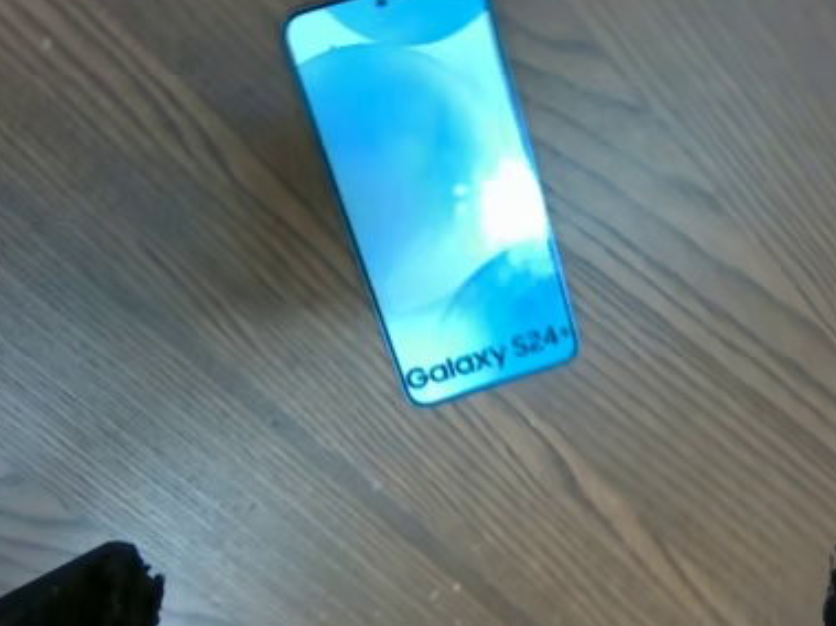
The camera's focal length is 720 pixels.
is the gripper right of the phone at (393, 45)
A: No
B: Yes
B: Yes
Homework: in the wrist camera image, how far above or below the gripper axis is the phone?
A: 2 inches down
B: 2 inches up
B: 2 inches up
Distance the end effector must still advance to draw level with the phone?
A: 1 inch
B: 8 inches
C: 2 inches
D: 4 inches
B: 8 inches
